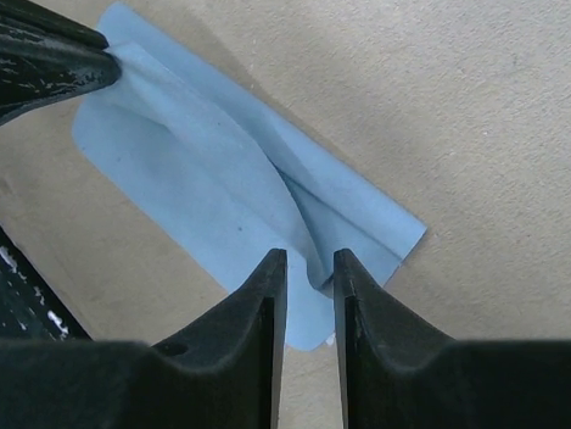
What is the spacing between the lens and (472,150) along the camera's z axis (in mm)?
146

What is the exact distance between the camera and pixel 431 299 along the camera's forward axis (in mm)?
161

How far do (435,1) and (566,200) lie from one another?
7.2 centimetres

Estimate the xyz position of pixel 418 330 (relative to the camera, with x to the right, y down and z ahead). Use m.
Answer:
(0.024, 0.021, 0.084)

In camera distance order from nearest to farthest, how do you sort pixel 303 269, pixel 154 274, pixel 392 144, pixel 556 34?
pixel 556 34
pixel 392 144
pixel 303 269
pixel 154 274

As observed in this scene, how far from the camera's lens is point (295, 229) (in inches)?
6.66

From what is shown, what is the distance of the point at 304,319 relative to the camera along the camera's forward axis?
0.592 ft

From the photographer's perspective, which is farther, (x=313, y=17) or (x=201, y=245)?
(x=201, y=245)

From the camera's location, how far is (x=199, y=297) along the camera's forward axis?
19.8 centimetres

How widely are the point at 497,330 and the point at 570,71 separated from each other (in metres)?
0.084

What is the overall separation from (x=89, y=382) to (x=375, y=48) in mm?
139

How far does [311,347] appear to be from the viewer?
0.182 meters

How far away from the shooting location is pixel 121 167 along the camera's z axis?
0.647ft

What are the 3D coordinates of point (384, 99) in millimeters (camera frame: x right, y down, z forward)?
(32, -37, 153)

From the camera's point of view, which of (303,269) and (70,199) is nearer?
(303,269)

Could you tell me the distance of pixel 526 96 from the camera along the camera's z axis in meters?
0.137

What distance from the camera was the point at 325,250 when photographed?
6.69 inches

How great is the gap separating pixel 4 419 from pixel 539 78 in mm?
148

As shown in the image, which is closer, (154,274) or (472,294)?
(472,294)

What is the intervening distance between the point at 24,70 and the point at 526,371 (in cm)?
14.5

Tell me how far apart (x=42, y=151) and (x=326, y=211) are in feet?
0.429

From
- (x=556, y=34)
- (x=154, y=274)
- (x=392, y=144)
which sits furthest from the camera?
(x=154, y=274)

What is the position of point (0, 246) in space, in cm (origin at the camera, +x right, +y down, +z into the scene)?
(-13.4, 1.5, 23.2)
